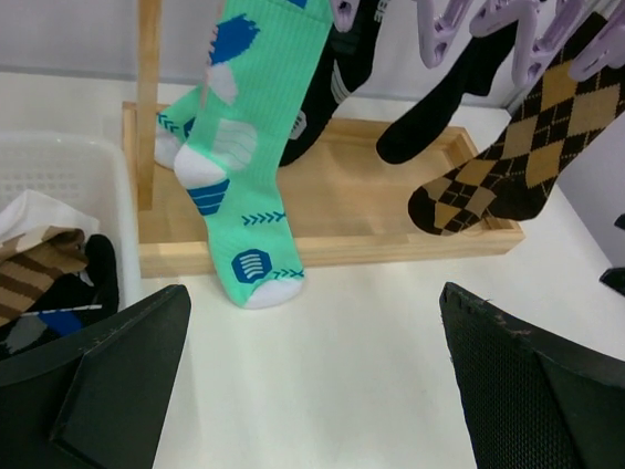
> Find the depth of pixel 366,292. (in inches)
22.7 inches.
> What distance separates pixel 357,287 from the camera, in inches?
22.7 inches.
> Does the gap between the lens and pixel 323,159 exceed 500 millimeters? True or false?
True.
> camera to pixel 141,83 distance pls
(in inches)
15.2 inches.
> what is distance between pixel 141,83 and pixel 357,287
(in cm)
35.3 centimeters.
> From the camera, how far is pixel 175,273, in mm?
497 millimeters.
